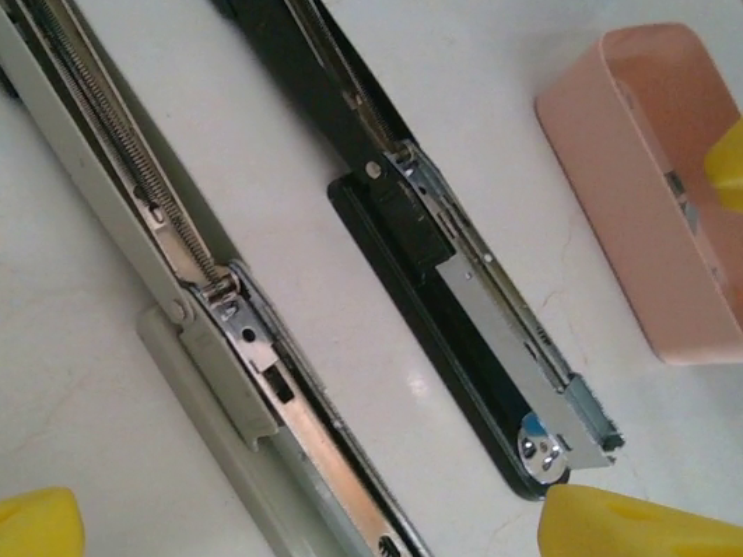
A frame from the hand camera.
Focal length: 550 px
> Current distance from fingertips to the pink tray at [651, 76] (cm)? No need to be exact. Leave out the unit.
37
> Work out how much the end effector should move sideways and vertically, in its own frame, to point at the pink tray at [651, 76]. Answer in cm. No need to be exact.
21 right, 6 up
